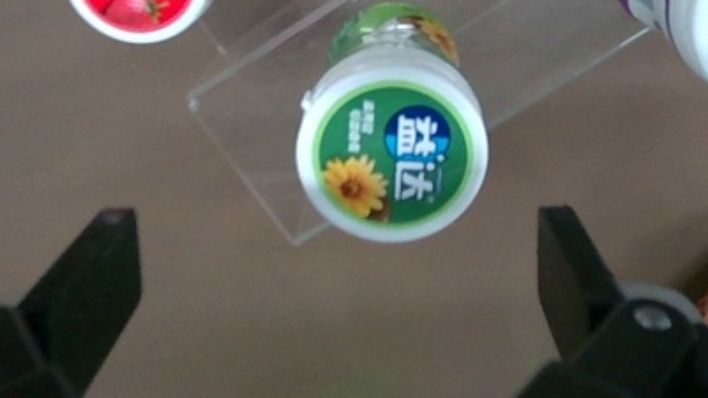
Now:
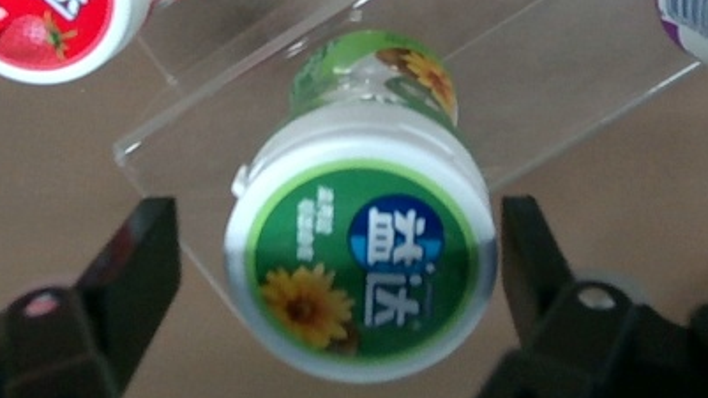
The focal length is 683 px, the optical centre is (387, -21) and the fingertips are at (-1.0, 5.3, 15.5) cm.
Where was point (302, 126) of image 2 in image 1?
[350, 61]
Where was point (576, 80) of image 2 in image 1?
[552, 42]
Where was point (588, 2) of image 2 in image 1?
out of view
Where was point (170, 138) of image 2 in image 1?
[232, 89]
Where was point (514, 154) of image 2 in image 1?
[505, 101]
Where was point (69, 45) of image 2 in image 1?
[162, 12]
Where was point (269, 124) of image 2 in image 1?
[312, 75]
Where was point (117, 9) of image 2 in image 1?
out of view
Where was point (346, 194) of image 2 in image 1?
[382, 106]
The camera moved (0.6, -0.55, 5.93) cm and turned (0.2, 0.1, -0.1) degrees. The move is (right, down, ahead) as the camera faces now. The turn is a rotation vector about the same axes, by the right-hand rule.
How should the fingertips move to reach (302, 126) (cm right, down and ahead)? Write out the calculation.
Match in image 1: (350, 61)
Lens distortion: small
Without the rotation = (350, 61) rotated by (-0.2, -0.1, 0.1) degrees = (349, 63)
Parallax in y = 63 - 126 = -63 px
Pixels from centre = 63 - (-21) = 84 px
Depth = (focal length * move down - pixels from centre * move ahead) / parallax = (683 * (-0.55) - 84 * 5.93) / (-63) = (-375.65 - 498.12) / (-63) = -873.77 / (-63) = 13.9 cm
Right of the camera = (x - centre x) * depth / focal length = (302 - 387) * 13.9 / 683 = -1.7 cm
Down from the camera = (y - centre y) * depth / focal length = (126 - (-21)) * 13.9 / 683 = 3.0 cm
From the fingertips = (right, down, depth) - fingertips = (-1.7, 3.0, 13.9) - (-1.0, 5.3, 15.5) = (-0.7, -2.3, -1.6) cm
Would closing now pinch that exact spot? no
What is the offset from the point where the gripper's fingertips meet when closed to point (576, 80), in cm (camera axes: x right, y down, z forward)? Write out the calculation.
Match in image 1: (552, 42)
Lens distortion: small
Without the rotation = (552, 42) rotated by (-0.2, -0.1, 0.1) degrees = (551, 45)
Parallax in y = 45 - 80 = -35 px
Pixels from centre = 45 - (-21) = 66 px
Depth = (focal length * move down - pixels from centre * move ahead) / parallax = (683 * (-0.55) - 66 * 5.93) / (-35) = (-375.65 - 391.38) / (-35) = -767.03 / (-35) = 21.9 cm
Right of the camera = (x - centre x) * depth / focal length = (576 - 387) * 21.9 / 683 = 6.1 cm
Down from the camera = (y - centre y) * depth / focal length = (80 - (-21)) * 21.9 / 683 = 3.2 cm
From the fingertips = (right, down, depth) - fingertips = (6.1, 3.2, 21.9) - (-1.0, 5.3, 15.5) = (7.1, -2.1, 6.4) cm
Would closing now pinch that exact spot? no
